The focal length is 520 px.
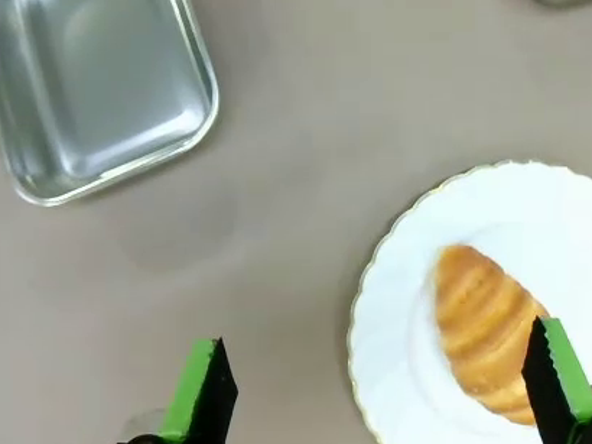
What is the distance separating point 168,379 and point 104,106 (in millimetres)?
178

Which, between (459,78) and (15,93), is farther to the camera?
(459,78)

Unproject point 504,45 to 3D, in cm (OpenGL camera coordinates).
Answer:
(13.7, 11.7, -31.4)

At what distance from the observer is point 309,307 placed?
0.321 metres

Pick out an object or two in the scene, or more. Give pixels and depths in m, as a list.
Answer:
- bread [488, 331]: 0.285 m
- container [93, 36]: 0.309 m

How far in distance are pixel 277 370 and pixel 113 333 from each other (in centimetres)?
10.8

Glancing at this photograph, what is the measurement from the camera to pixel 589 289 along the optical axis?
0.314 metres

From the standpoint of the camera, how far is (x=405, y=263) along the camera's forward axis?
12.14 inches

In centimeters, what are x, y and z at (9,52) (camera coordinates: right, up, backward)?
(-18.5, 10.5, -28.8)

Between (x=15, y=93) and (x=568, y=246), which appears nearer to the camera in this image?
(x=15, y=93)

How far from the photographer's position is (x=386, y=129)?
0.316 m

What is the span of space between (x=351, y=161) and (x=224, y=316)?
0.123 metres

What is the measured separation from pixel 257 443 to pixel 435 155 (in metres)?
0.219

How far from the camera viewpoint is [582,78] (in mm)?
315

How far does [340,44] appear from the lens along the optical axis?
1.029 ft

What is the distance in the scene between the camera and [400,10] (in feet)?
1.027

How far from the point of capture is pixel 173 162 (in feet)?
1.036
